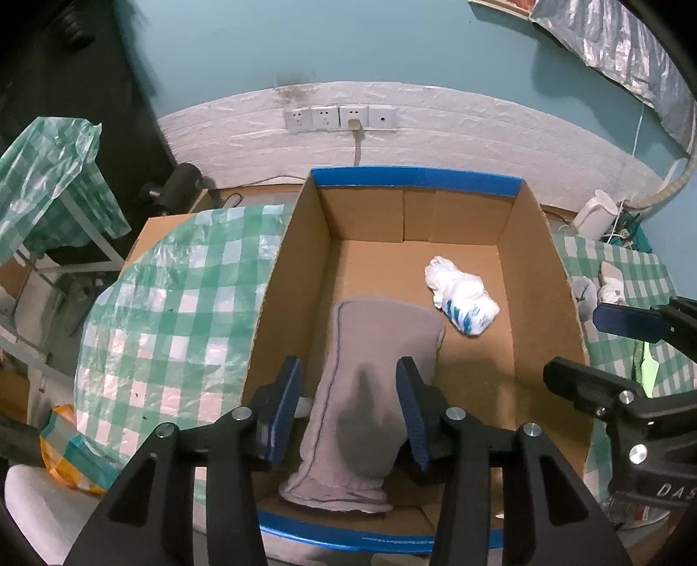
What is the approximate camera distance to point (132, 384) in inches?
9.98

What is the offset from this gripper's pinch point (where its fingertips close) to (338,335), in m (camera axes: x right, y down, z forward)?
(-0.007, 0.004, 0.117)

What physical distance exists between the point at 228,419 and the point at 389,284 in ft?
0.82

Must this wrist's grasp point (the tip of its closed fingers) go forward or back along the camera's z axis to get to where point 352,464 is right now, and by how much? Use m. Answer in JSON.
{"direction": "forward", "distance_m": 0.026}

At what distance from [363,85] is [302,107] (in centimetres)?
19.1

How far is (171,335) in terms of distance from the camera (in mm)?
294

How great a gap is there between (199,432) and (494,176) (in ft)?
0.94

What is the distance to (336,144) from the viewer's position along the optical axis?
0.76m

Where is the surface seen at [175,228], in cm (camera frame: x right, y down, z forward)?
(-26.6, -10.1, 34.5)

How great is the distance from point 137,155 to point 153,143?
0.10m

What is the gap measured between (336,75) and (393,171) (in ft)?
1.88

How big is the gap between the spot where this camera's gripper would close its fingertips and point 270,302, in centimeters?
8.3

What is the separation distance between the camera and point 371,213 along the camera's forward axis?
29.3cm

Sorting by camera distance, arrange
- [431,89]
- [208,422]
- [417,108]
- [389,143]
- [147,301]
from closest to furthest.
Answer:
1. [208,422]
2. [147,301]
3. [431,89]
4. [417,108]
5. [389,143]

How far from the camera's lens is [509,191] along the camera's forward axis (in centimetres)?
22.2

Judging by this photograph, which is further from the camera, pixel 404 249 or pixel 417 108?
pixel 417 108

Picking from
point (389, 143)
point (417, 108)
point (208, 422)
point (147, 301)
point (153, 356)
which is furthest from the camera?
point (389, 143)

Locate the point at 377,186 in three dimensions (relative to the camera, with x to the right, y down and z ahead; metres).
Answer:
(0.031, -0.109, 0.257)

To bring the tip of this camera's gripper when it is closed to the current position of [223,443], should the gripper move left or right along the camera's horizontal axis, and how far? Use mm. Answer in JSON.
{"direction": "left", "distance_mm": 33}

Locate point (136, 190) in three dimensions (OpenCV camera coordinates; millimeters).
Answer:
(-707, -347, 642)

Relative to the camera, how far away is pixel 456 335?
0.26 m

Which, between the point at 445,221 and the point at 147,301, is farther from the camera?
the point at 147,301

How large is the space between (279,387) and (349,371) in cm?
14.0

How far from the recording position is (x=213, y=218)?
362mm

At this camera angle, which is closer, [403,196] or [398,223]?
[403,196]

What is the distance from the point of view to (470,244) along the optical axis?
1.009 feet

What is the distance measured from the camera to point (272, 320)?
189 millimetres
